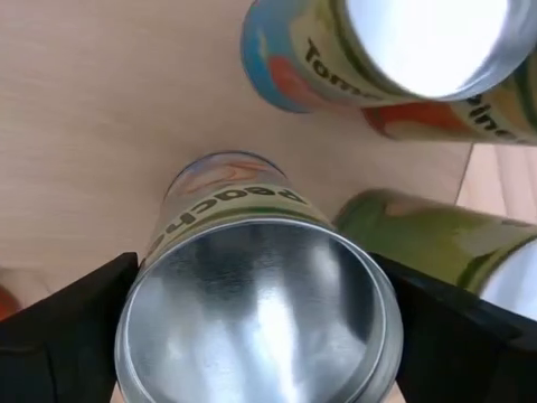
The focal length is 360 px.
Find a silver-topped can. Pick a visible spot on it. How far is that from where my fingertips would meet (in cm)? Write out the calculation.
Where the fingertips would meet: pixel (254, 266), depth ~ 10.9 cm
Silver-topped can: pixel (337, 54), depth ~ 11.1 cm
Forward = object depth - fingertip depth = 11.1 - 10.9 = 0.2 cm
Right of the fingertips ~ 2.6 cm
Down from the fingertips ~ -6.5 cm
Straight-line distance = sqrt(forward**2 + right**2 + down**2) = sqrt(0.2**2 + 2.6**2 + (-6.5)**2) = 7.0 cm
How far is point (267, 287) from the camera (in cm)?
8.9
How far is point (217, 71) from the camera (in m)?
0.19
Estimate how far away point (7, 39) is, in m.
0.17
